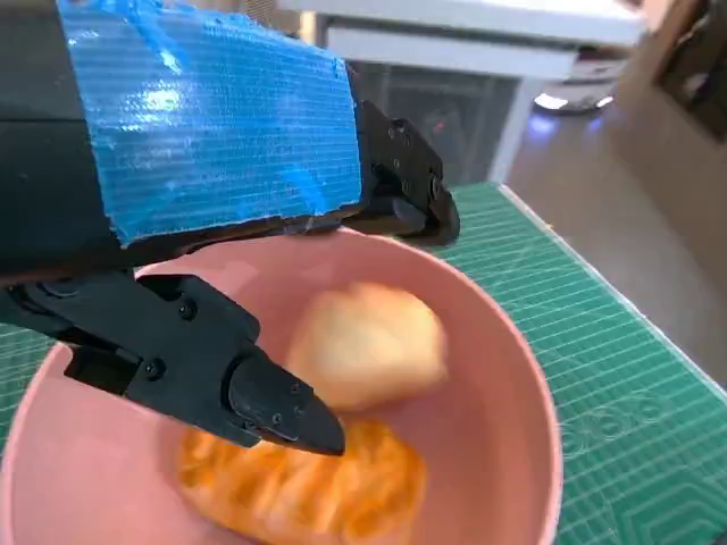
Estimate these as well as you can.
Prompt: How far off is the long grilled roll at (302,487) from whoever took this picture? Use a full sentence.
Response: From the viewpoint of this photo, the long grilled roll at (302,487) is 7 inches away.

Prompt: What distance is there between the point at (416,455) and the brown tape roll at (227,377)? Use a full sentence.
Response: I can't find the brown tape roll in this picture.

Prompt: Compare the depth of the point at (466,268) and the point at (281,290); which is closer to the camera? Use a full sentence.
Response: Measured from the camera, the closer of the point at (466,268) and the point at (281,290) is the point at (281,290).

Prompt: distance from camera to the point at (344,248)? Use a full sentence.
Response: The point at (344,248) is at a depth of 10 inches.

